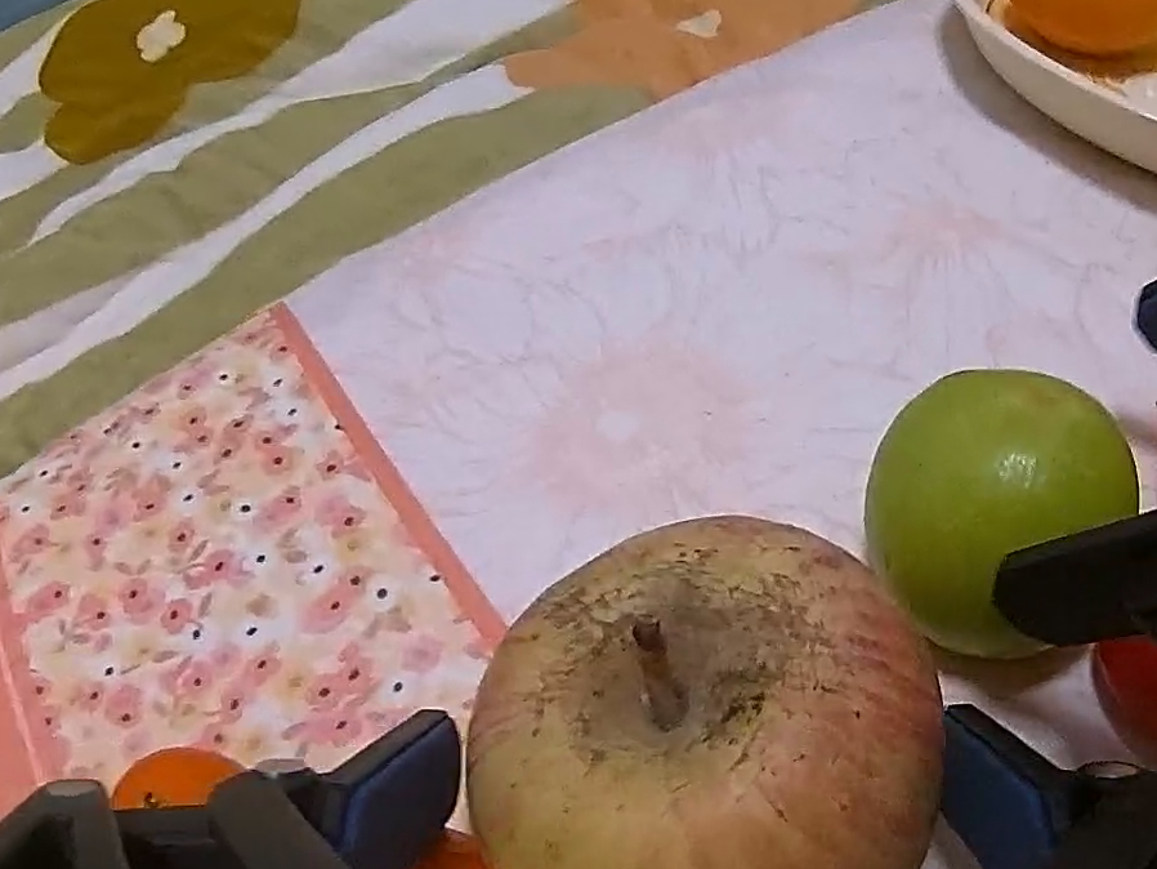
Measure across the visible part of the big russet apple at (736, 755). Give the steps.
Physical span ≈ 6.3 cm
Endpoints: (465, 755), (941, 755)
Apparent span = 941 - 465 = 476 px
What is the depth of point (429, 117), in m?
0.597
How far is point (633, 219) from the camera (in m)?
0.264
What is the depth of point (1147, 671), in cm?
16.0
